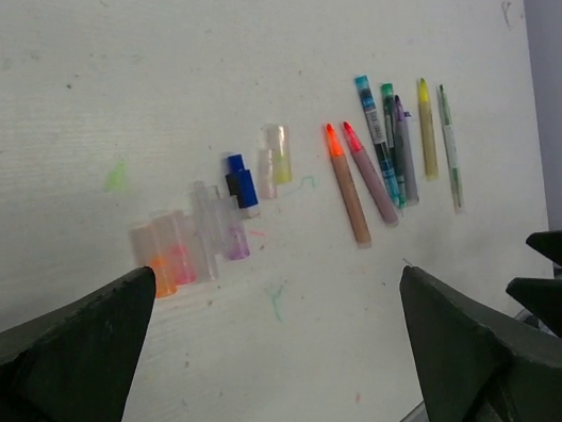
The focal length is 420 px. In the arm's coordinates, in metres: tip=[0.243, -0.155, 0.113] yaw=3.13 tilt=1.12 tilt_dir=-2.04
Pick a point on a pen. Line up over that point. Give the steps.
Pen: pixel (361, 81)
Where the gripper would land: (154, 261)
Offset right in the picture ≈ 0.176 m
Offset up in the picture ≈ 0.149 m
Picture right, in the arm's axes = (cos(yaw), sin(yaw)) = (cos(3.13), sin(3.13)) = (-1.000, 0.012)
Picture up, in the arm's axes = (-sin(yaw), cos(yaw)) = (-0.012, -1.000)
Move = offset right · picture right + offset up · picture up = 0.176 · (-1.000, 0.012) + 0.149 · (-0.012, -1.000) = (-0.178, -0.147) m
Target = tip + move = (0.243, -0.155) + (-0.178, -0.147) = (0.065, -0.302) m
Distance to move = √((-0.178)² + (-0.147)²) = 0.231 m
Lined up to begin with (within 0.02 m)? 0.231 ≥ 0.02, so no
